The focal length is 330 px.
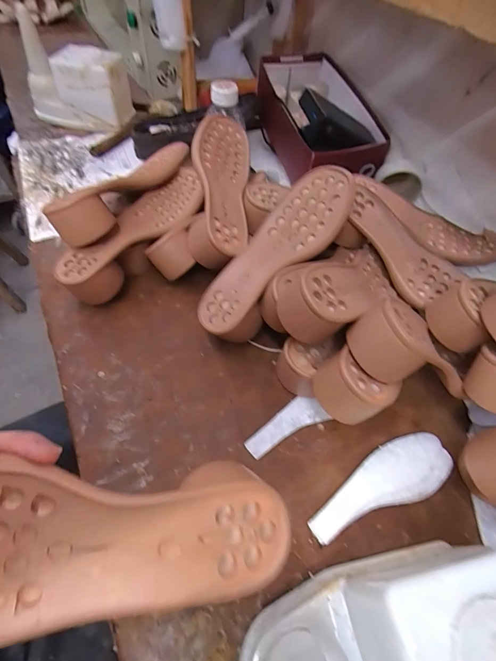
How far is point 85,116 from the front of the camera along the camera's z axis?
27.38 inches

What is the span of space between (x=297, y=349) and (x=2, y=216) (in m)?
1.682

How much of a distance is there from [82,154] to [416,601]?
80.7cm

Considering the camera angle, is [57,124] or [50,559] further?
[57,124]

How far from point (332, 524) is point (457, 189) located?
0.525 metres

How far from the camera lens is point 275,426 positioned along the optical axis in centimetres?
36.3

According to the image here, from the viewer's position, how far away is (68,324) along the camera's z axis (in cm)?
42.3

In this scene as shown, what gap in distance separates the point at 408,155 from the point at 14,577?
2.404 ft

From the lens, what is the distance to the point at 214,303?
39.5cm

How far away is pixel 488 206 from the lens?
0.496 m

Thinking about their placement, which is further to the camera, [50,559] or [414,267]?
[414,267]

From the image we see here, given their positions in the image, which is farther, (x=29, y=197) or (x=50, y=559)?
(x=29, y=197)

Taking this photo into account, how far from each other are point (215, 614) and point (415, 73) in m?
0.765

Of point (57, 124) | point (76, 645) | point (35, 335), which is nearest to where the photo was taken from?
point (76, 645)

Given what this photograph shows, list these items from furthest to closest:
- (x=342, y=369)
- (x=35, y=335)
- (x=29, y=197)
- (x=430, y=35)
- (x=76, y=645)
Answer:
(x=35, y=335)
(x=29, y=197)
(x=430, y=35)
(x=76, y=645)
(x=342, y=369)

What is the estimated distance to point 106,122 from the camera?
0.691 m

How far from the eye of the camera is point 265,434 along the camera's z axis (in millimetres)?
357

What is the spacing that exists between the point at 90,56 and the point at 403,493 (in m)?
0.904

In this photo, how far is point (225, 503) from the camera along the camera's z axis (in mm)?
202

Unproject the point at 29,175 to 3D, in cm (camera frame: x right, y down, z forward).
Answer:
(-39.4, -27.9, 59.4)

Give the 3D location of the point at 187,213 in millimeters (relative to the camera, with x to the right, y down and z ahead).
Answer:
(-83, -161, 454)

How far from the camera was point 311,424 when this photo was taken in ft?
1.202

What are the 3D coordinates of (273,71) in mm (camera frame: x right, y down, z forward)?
(54, -537, 685)
